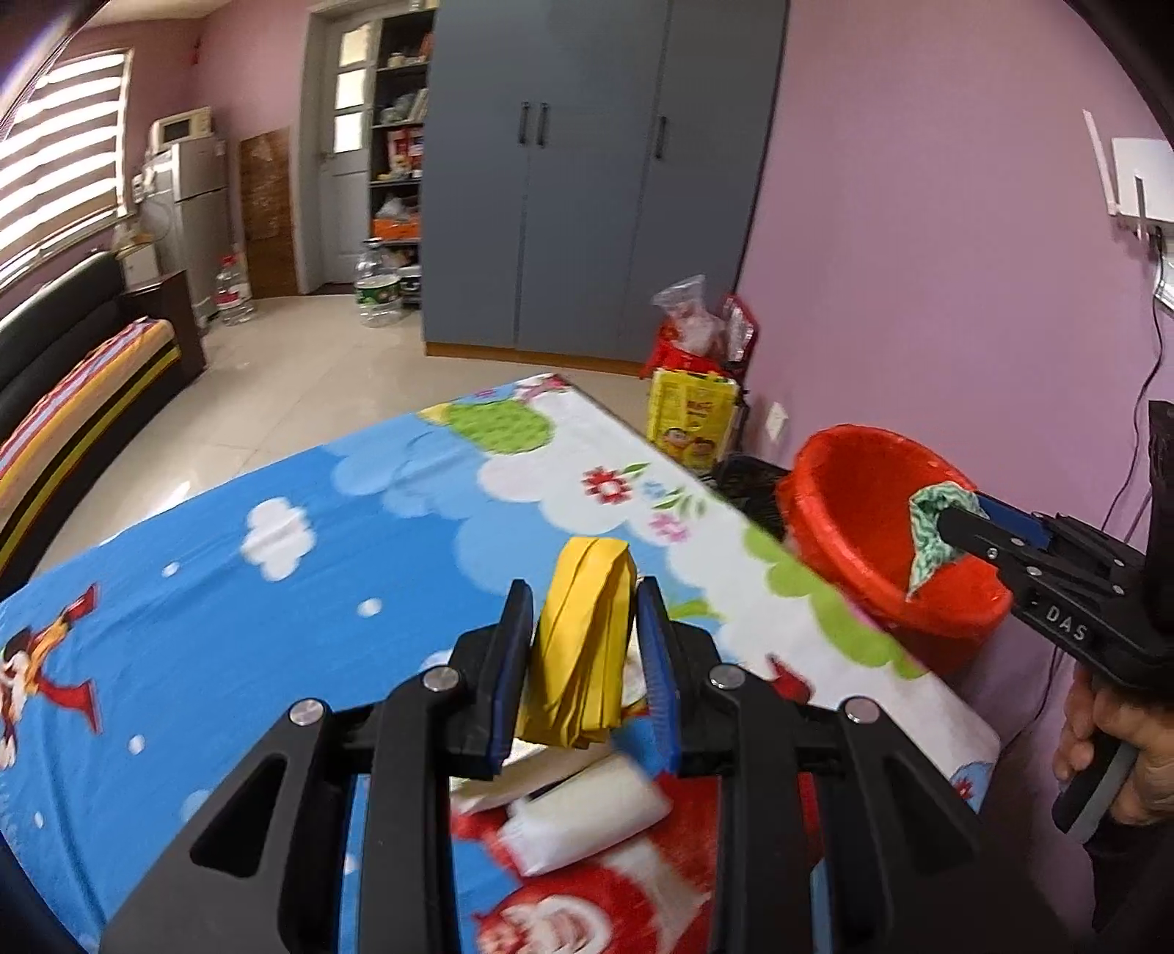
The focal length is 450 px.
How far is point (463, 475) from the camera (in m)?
0.357
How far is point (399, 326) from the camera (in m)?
2.017
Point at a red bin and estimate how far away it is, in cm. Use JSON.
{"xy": [852, 514], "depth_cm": 48.0}
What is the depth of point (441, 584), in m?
0.278
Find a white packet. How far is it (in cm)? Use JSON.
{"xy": [588, 815], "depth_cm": 16.1}
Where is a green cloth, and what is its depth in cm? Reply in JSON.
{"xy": [929, 536], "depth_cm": 18.0}
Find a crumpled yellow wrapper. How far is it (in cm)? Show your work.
Location: (584, 646)
Opposite edges: (536, 634), (628, 652)
Size in the image = sqrt((628 - 536)^2 + (652 - 634)^2) = 94 px
Real size: about 2.3 cm
Distance = focal length * real size / size in the image = 450 * 2.3 / 94 = 11.0 cm
